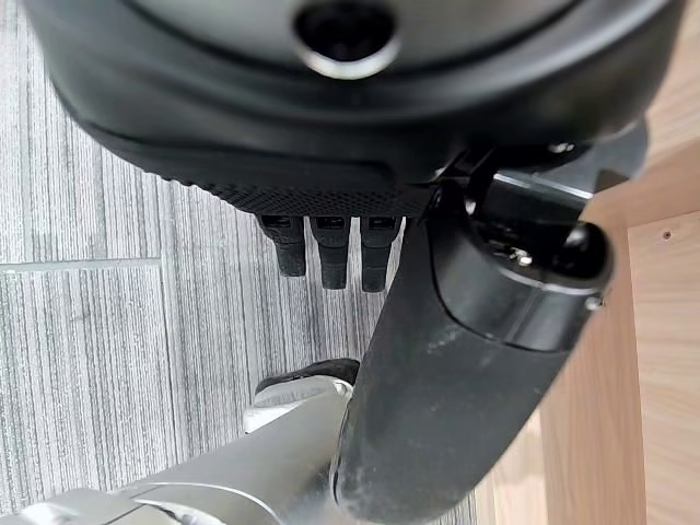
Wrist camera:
Farther one, the surface at (x=158, y=162) or the surface at (x=182, y=426)? Answer: It would be the surface at (x=182, y=426).
Work out how far the surface at (x=408, y=237) is from the surface at (x=318, y=184). Report lengths in inches. Answer: Estimated: 0.8 inches.
For this image, determine the depth of the surface at (x=224, y=358). Report lengths in inches. Answer: 20.9 inches from the camera.
